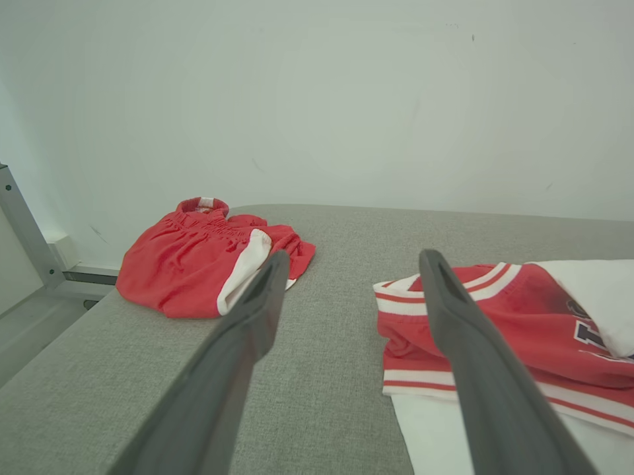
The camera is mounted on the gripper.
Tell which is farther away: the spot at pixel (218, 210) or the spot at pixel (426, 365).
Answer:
the spot at pixel (218, 210)
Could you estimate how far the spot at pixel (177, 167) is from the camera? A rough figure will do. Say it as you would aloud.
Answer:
seven hundred forty-four millimetres
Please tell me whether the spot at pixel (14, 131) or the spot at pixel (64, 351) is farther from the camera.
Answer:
the spot at pixel (14, 131)
